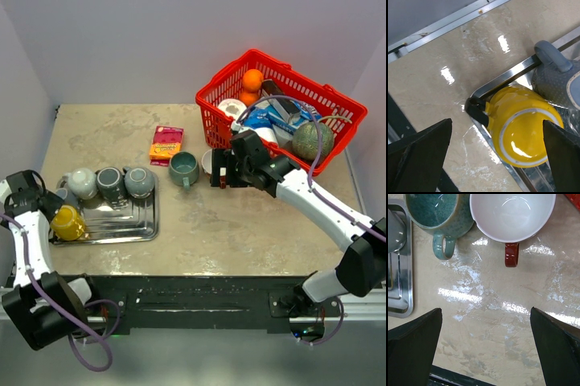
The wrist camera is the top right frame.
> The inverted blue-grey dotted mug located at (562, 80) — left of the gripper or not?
no
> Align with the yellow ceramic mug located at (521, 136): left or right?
Looks like right.
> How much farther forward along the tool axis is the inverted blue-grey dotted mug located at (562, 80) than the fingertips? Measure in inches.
Approximately 1.7 in.
